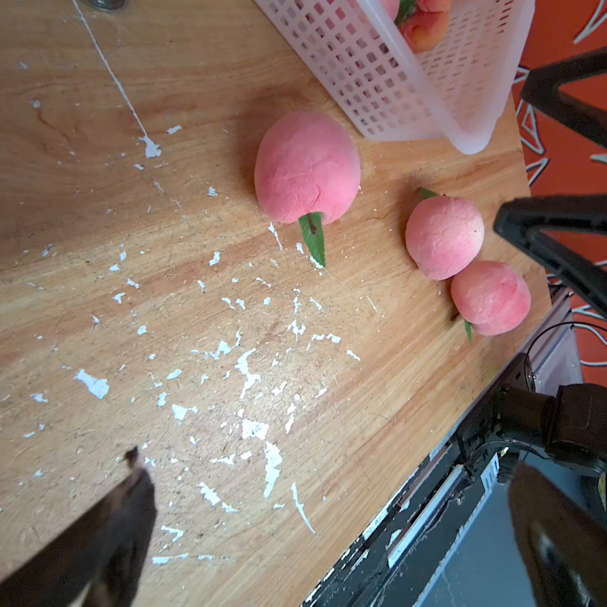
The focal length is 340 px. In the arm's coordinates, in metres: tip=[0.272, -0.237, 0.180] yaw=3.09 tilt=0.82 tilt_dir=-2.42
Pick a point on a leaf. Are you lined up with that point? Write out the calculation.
Leaf: at (310, 222)
Spot straight below the gripper: (172, 391)
Offset right in the image ≈ 0.081 m
Offset up in the image ≈ 0.107 m
Image right, in the arm's axes = (cos(yaw), sin(yaw)) = (cos(3.09), sin(3.09)) = (-0.999, 0.052)
Image up, in the arm's axes = (-sin(yaw), cos(yaw)) = (-0.052, -0.999)
Move = offset right × image right + offset up × image up = 0.081 × (-0.999, 0.052) + 0.107 × (-0.052, -0.999) = (-0.086, -0.103) m
New position = tip + move = (0.272, -0.237) + (-0.086, -0.103) = (0.186, -0.340) m
Length of the move = √((-0.086)² + (-0.103)²) = 0.134 m
Lined up (within 0.02 m)? 0.134 ≥ 0.02, so no
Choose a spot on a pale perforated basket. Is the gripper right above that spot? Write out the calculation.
Pale perforated basket: at (414, 110)
Spot straight below the gripper: (172, 391)
Offset right in the image ≈ 0.143 m
Offset up in the image ≈ 0.186 m
Image right, in the arm's axes = (cos(yaw), sin(yaw)) = (cos(3.09), sin(3.09)) = (-0.999, 0.052)
Image up, in the arm's axes = (-sin(yaw), cos(yaw)) = (-0.052, -0.999)
Move = offset right × image right + offset up × image up = 0.143 × (-0.999, 0.052) + 0.186 × (-0.052, -0.999) = (-0.153, -0.178) m
New position = tip + move = (0.272, -0.237) + (-0.153, -0.178) = (0.119, -0.415) m
Length of the move = √((-0.153)² + (-0.178)²) = 0.235 m
Lined up (within 0.02 m)? 0.235 ≥ 0.02, so no
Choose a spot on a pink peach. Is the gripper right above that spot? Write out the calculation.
Pink peach: at (488, 289)
Spot straight below the gripper: (172, 391)
Offset right in the image ≈ 0.298 m
Offset up in the image ≈ 0.070 m
Image right, in the arm's axes = (cos(yaw), sin(yaw)) = (cos(3.09), sin(3.09)) = (-0.999, 0.052)
Image up, in the arm's axes = (-sin(yaw), cos(yaw)) = (-0.052, -0.999)
Move = offset right × image right + offset up × image up = 0.298 × (-0.999, 0.052) + 0.070 × (-0.052, -0.999) = (-0.301, -0.054) m
New position = tip + move = (0.272, -0.237) + (-0.301, -0.054) = (-0.029, -0.291) m
Length of the move = √((-0.301)² + (-0.054)²) = 0.306 m
Lined up (within 0.02 m)? 0.306 ≥ 0.02, so no
